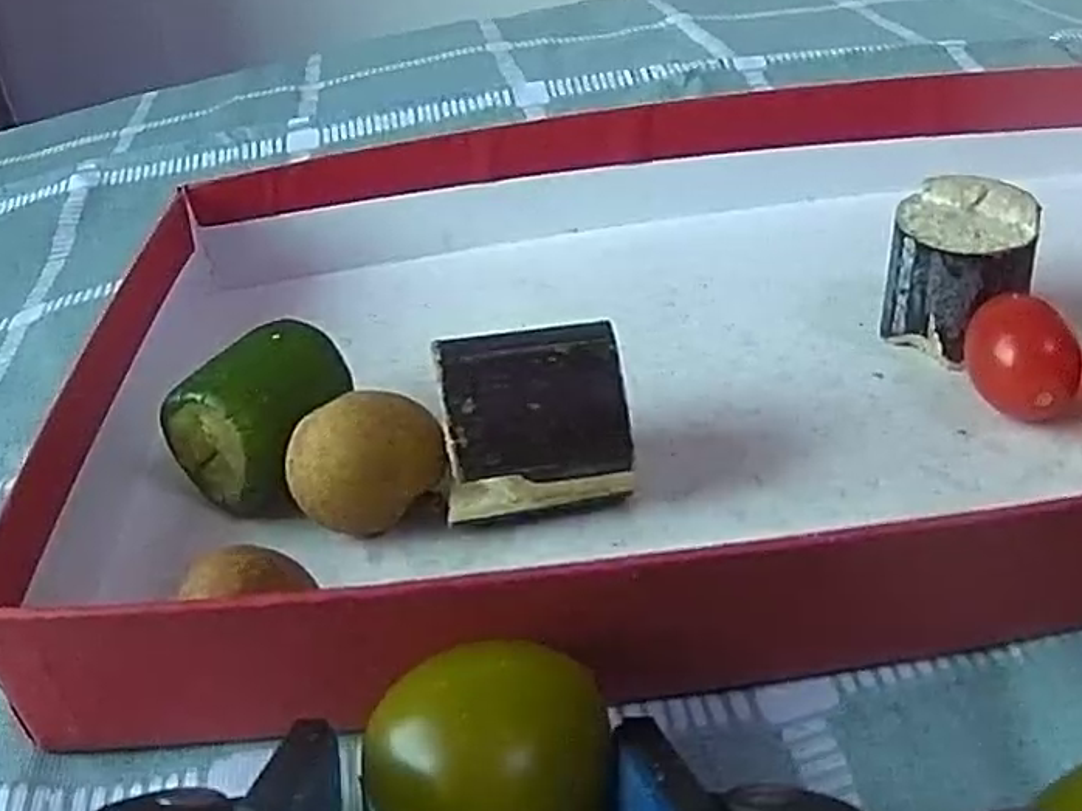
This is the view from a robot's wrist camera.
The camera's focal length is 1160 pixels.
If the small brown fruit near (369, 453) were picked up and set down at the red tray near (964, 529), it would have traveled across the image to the right.
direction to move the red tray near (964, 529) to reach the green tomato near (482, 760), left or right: left
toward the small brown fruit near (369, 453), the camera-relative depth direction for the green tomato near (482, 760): farther
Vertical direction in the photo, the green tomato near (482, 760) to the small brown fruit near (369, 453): up.
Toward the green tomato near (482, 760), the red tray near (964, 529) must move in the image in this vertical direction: down.
